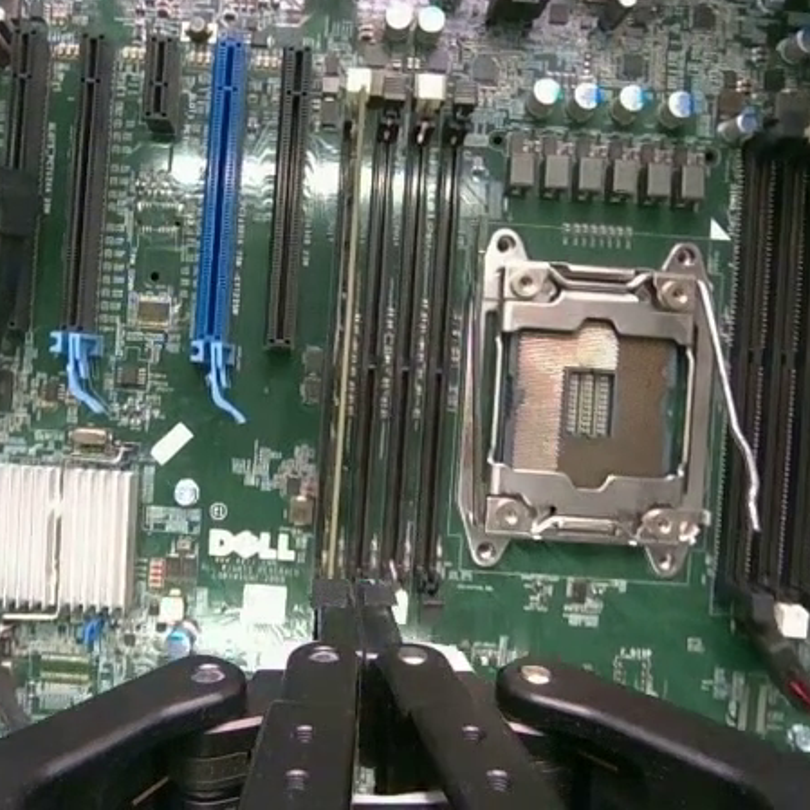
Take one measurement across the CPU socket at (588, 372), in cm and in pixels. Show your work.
Real span ≈ 8.3 cm
Opposite edges: (581, 542), (593, 266)
Apparent span = √((593 - 581)² + (542 - 266)²) = 276 px
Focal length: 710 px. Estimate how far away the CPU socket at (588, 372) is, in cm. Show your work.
Depth = focal length × real span / apparent span = 710 × 8.3 / 276 = 21.4 cm
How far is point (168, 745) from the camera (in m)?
0.094
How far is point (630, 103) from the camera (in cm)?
21.0
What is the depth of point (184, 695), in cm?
9.4
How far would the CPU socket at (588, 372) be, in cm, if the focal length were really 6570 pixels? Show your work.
Depth = focal length × real span / apparent span = 6570 × 8.3 / 276 = 197.6 cm
